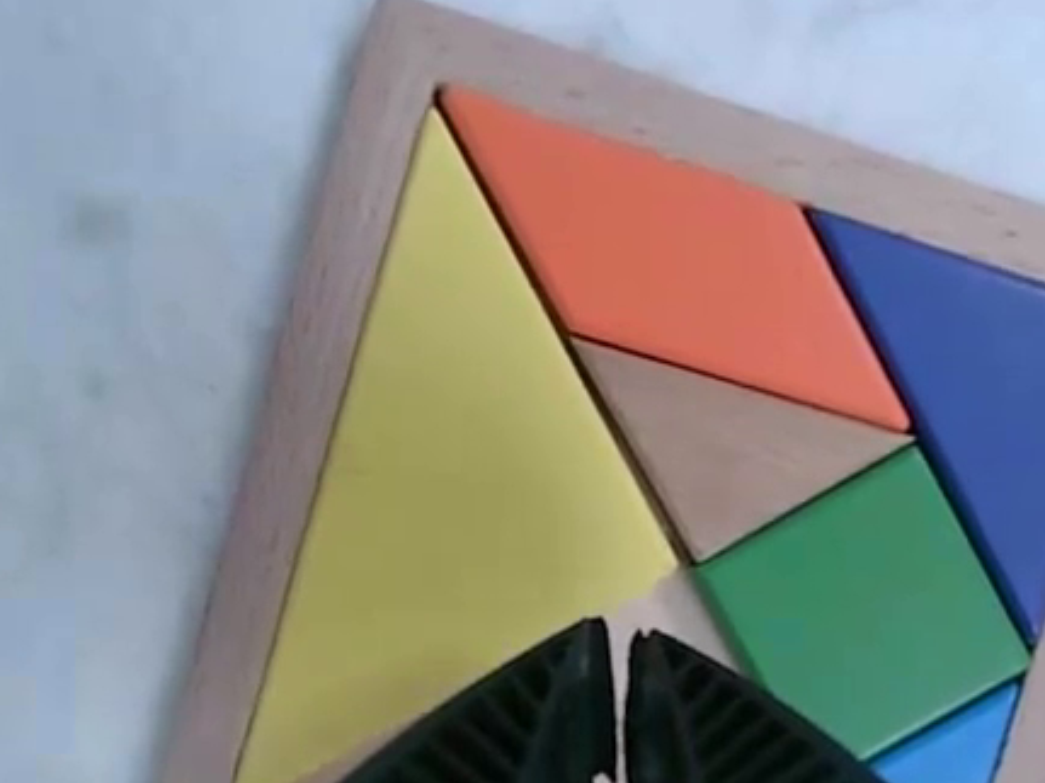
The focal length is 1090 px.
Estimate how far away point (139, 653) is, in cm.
15.6
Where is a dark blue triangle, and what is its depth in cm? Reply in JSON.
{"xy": [983, 403], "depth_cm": 15.5}
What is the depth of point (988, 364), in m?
0.155
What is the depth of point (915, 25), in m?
0.158
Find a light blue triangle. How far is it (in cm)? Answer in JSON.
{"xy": [954, 767], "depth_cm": 15.6}
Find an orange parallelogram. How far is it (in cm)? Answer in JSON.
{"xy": [670, 255], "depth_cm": 15.2}
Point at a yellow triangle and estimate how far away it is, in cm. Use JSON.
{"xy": [452, 495], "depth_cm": 15.4}
